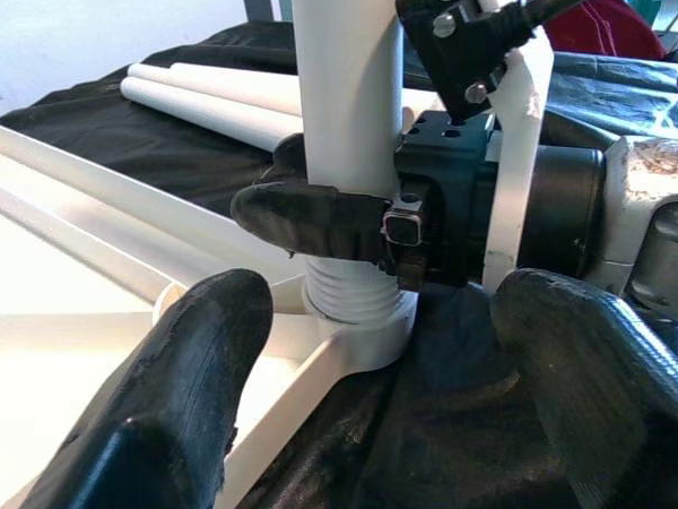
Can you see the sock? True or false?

false

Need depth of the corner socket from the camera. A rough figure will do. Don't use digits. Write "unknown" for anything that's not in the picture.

eighteen centimetres

